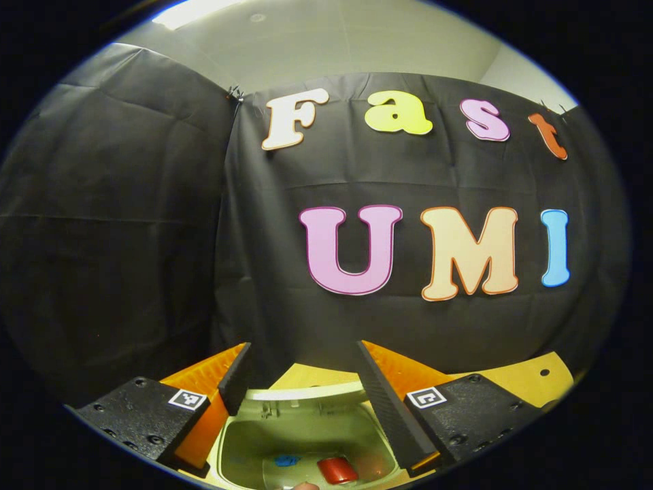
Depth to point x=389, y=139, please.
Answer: 57.5 cm
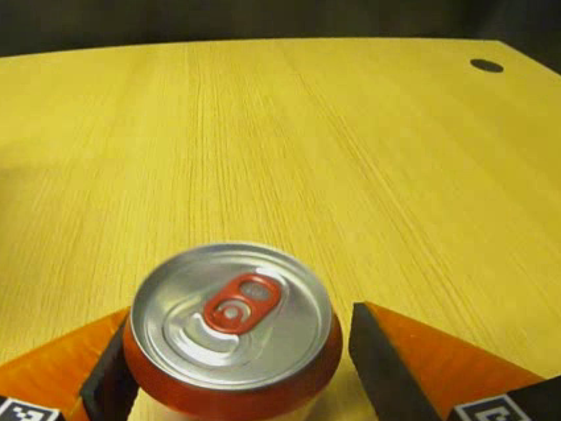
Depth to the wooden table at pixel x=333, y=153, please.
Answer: 36.0 cm
